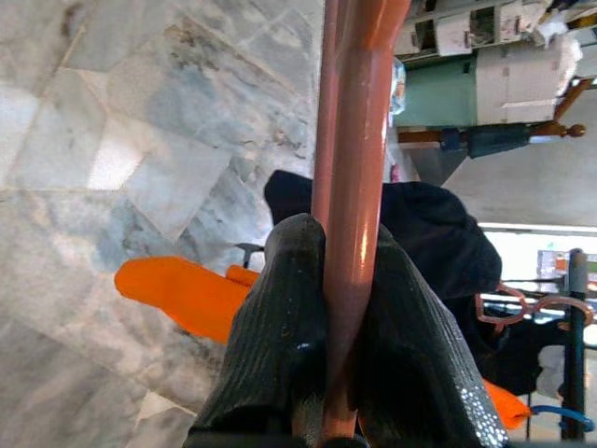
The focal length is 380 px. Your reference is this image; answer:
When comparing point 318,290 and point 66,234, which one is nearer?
point 318,290

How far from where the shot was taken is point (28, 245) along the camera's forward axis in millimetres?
674

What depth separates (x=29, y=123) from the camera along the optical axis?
26.31 inches

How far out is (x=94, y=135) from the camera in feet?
2.515

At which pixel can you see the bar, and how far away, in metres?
(359, 139), 0.061 metres

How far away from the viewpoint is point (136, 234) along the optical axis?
2.809 ft

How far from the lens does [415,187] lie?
0.462 meters

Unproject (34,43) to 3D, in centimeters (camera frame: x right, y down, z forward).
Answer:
(-46.7, -31.5, 67.1)

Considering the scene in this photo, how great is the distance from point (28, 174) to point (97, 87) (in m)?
0.223

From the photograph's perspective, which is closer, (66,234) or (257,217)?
(66,234)

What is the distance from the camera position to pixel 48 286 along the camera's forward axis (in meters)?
0.705

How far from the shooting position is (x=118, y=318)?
829 millimetres

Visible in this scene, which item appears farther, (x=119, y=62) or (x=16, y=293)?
(x=119, y=62)

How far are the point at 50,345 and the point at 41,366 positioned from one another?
37 mm

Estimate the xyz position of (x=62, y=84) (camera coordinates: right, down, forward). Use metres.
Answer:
(-0.444, -0.257, 0.710)

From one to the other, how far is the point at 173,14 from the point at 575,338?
1.013m

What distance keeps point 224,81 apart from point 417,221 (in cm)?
81.5

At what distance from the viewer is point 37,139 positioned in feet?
2.233
